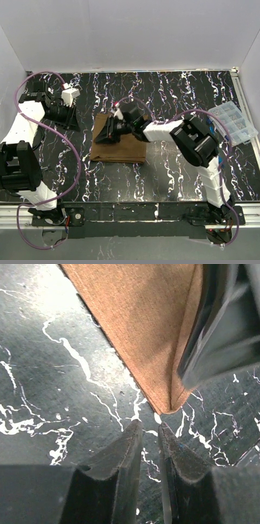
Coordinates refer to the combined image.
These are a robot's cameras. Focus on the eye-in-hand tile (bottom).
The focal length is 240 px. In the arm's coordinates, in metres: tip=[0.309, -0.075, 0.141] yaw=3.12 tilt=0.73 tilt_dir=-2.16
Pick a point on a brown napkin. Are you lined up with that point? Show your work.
Brown napkin: at (143, 323)
Spot straight below the gripper: (100, 383)
Offset right in the picture ≈ 0.051 m
Offset up in the picture ≈ 0.064 m
Picture right, in the arm's axes = (cos(yaw), sin(yaw)) = (cos(3.12), sin(3.12)) = (-1.000, 0.022)
Picture up, in the arm's axes = (-sin(yaw), cos(yaw)) = (-0.022, -1.000)
Move = offset right × picture right + offset up × picture up = 0.051 × (-1.000, 0.022) + 0.064 × (-0.022, -1.000) = (-0.052, -0.063) m
Goal = tip + move = (0.309, -0.075) + (-0.052, -0.063) = (0.257, -0.138) m
Length of the move = √((-0.052)² + (-0.063)²) = 0.082 m
Lined up (within 0.02 m)? 0.082 ≥ 0.02, so no
